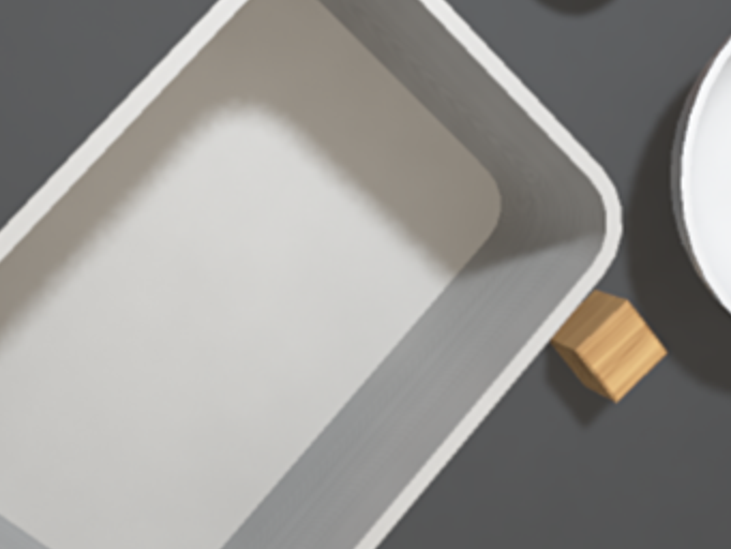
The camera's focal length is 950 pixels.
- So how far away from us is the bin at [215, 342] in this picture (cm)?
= 31
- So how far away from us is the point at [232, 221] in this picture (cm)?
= 31
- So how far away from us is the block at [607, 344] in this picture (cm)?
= 32
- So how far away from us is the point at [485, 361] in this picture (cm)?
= 27
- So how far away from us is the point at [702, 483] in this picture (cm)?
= 37
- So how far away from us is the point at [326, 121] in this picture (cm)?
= 31
